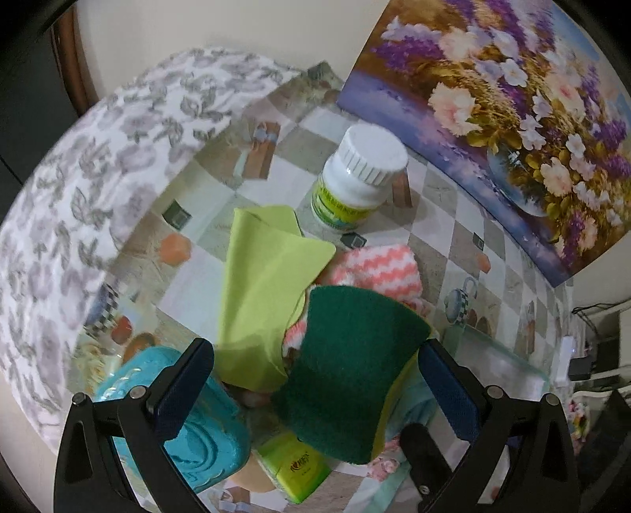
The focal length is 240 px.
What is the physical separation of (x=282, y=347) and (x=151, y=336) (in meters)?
0.12

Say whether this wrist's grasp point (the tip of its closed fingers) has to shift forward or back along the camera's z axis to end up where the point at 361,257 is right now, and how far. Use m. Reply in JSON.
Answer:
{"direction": "forward", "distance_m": 0.088}

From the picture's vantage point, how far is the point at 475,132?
0.805 feet

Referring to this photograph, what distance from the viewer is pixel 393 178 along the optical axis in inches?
6.22

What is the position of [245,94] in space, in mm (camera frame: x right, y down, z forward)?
(-101, -257, 274)

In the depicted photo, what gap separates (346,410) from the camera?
112mm

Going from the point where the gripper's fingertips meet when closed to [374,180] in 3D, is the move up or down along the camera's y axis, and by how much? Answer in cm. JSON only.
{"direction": "up", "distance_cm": 9.8}

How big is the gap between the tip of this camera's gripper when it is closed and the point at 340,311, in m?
0.02

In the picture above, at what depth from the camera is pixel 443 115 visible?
0.820ft

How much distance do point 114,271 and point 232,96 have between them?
28.0cm

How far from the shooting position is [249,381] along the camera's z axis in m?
0.16

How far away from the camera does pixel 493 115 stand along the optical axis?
0.690ft

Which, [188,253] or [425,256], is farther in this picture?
[425,256]

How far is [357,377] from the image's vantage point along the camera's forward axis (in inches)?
4.48

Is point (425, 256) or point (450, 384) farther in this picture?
point (425, 256)

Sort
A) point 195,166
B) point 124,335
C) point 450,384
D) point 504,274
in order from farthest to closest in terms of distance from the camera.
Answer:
point 504,274 → point 195,166 → point 124,335 → point 450,384

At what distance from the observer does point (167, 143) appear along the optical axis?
0.734 ft

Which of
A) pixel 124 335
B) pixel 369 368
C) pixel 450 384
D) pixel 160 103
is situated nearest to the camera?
pixel 450 384

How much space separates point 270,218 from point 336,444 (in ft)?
0.64

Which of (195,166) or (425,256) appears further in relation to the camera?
(425,256)

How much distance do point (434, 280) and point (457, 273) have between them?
4.3 cm

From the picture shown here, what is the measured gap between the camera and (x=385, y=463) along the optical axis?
15.6 centimetres

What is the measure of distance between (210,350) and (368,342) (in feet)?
0.25

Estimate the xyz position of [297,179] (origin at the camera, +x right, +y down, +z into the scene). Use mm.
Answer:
(-18, -98, 246)

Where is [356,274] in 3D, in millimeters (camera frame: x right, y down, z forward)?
(37, 2, 210)

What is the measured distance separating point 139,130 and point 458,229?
455 mm

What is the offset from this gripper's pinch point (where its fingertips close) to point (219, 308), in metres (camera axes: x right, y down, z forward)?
(-0.079, -0.003, 0.061)
